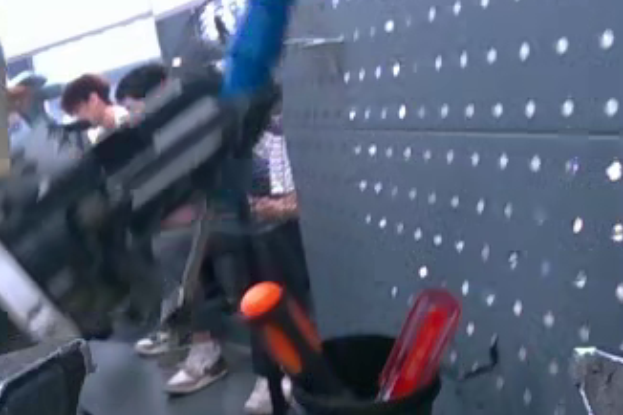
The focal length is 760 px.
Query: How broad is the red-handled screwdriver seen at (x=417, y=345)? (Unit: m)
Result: Looks like 0.024 meters.
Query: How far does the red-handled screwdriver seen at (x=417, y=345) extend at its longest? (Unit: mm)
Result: 60 millimeters end to end.
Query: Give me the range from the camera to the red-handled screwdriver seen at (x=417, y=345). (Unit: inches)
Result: Approximately 14.8 inches.
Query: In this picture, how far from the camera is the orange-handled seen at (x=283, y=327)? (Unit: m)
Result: Somewhere near 0.383 meters.
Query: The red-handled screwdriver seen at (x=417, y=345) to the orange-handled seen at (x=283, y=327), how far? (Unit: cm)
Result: About 6.7 centimeters.
